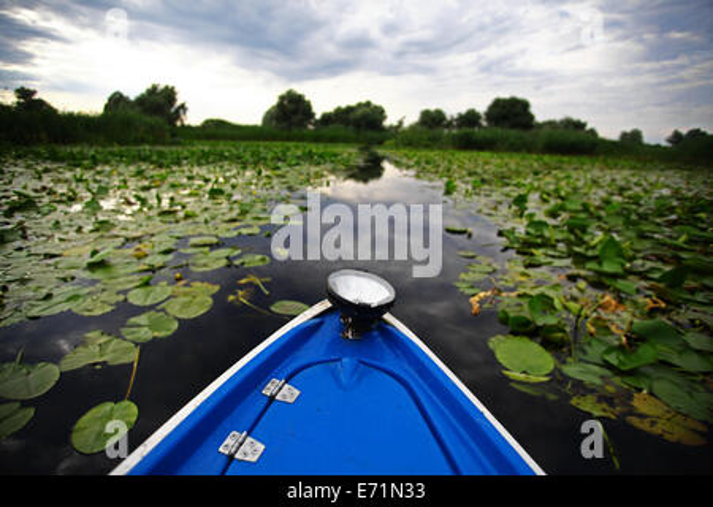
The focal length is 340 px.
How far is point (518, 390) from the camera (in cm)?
115.9
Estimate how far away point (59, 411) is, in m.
0.988
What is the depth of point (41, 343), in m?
1.216
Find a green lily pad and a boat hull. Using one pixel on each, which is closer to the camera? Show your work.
Green lily pad: at (99, 352), depth: about 117.0 cm
Boat hull: at (335, 412), depth: about 81.8 cm
Depths: 81.8 < 117.0
Closer to the camera: boat hull
